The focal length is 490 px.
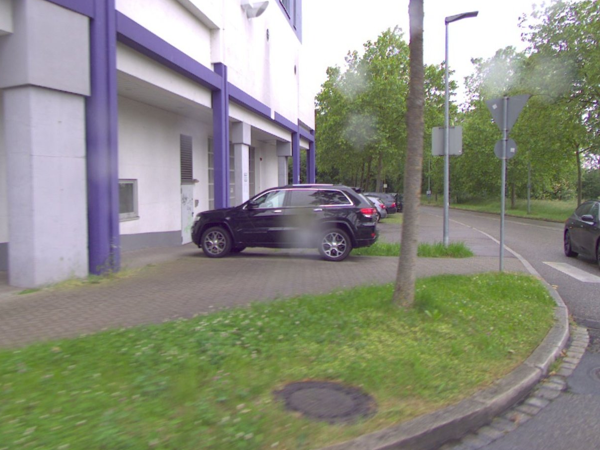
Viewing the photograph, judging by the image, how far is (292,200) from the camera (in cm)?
1202

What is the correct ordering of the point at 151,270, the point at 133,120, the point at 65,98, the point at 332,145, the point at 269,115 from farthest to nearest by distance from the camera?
the point at 332,145
the point at 269,115
the point at 133,120
the point at 151,270
the point at 65,98

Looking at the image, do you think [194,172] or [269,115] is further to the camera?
[269,115]

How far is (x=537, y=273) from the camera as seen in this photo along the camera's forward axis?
984cm

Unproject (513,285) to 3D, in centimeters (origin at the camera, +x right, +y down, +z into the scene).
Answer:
(318, 86, 797)

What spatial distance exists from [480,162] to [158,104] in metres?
46.6

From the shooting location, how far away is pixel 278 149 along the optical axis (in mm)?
28289

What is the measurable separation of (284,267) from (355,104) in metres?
29.0

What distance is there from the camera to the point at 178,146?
55.6 feet

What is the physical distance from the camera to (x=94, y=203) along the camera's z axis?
829 centimetres

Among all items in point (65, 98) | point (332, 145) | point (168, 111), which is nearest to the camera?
point (65, 98)

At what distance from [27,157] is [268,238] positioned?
6.06 metres

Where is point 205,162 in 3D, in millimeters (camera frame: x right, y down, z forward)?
(-3843, -2410, 19556)

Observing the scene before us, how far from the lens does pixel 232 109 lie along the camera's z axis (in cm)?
1705

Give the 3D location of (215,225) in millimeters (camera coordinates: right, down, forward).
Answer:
(-2089, 14, 12053)

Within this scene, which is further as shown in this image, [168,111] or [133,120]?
[168,111]

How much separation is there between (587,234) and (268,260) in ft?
25.4

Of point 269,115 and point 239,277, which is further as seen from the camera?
point 269,115

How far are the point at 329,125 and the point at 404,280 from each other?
3094cm

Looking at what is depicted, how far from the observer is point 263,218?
467 inches

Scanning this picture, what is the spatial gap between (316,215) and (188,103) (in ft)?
20.3

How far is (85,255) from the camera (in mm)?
8096

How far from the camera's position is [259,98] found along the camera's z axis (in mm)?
19411
